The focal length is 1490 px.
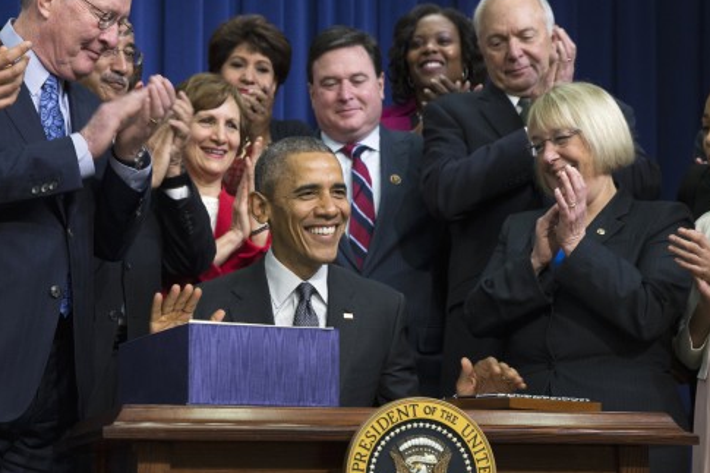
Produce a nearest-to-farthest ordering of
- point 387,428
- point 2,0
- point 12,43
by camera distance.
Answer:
point 387,428
point 12,43
point 2,0

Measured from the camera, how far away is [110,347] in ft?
10.4

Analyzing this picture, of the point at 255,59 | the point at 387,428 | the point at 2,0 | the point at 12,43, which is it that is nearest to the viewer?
the point at 387,428

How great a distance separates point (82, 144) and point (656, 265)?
129 cm

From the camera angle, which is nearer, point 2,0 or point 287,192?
point 287,192

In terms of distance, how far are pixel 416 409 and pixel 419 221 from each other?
159 centimetres

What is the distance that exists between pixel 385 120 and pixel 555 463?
230 centimetres

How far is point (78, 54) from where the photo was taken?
117 inches

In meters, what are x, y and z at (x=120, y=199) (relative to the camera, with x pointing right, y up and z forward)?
(-0.46, 0.07, 2.95)

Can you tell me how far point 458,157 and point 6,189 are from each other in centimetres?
138

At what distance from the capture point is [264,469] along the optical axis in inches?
89.4

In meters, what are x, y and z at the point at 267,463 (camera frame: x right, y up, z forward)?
(-0.13, -0.35, 2.27)

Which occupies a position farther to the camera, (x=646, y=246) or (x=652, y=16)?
(x=652, y=16)

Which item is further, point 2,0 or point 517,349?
point 2,0

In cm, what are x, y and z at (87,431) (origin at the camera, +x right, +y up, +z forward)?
(-45, -33, 248)

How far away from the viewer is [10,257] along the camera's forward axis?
276 cm

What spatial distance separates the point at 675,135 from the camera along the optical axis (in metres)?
5.97

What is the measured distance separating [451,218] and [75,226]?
1.07 meters

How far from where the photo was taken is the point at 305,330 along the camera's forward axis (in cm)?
236

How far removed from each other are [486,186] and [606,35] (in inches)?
98.4

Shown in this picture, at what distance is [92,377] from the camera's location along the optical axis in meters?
2.94

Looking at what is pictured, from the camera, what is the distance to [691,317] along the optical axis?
3.41m

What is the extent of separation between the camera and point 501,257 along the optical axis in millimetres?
3412
